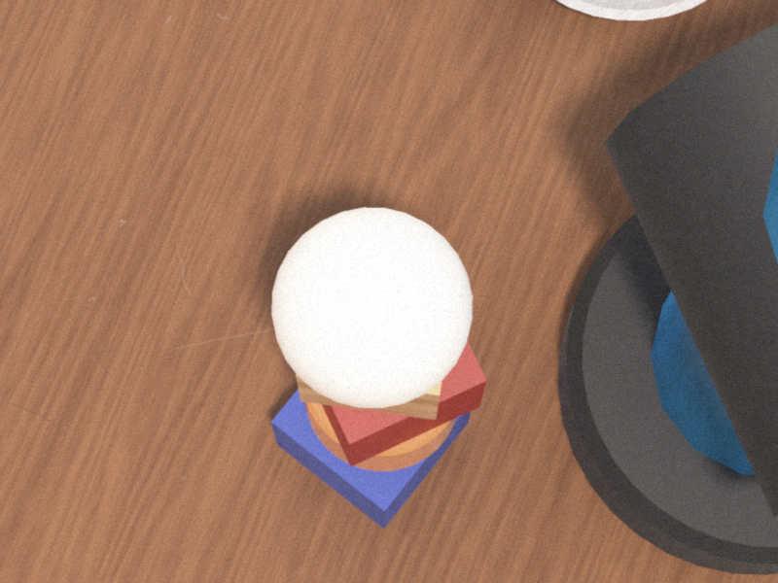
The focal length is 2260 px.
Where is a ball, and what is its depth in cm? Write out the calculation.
Location: (371, 307)
Opposite edges: (272, 308), (472, 308)
Span in the image = 472 - 272 = 200 px
Actual span ≈ 4.2 cm
Distance = focal length × actual span / span in the image = 2260 × 4.2 / 200 = 47.5 cm
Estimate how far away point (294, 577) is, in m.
0.62
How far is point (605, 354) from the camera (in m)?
0.60
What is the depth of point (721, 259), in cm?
46.6
